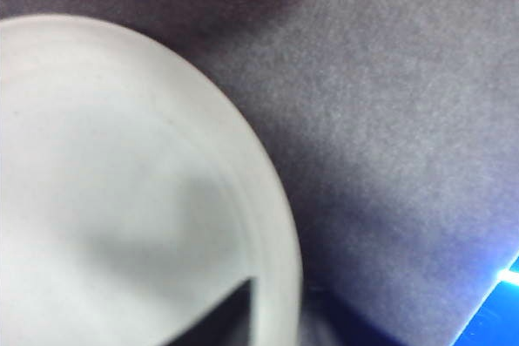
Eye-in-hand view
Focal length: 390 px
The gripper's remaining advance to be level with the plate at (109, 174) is 3.2 centimetres.
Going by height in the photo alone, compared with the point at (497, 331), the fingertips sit higher.
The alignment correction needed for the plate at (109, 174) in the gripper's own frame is 6.6 centimetres to the left and 3.1 centimetres up.
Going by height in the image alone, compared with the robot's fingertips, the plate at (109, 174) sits higher.
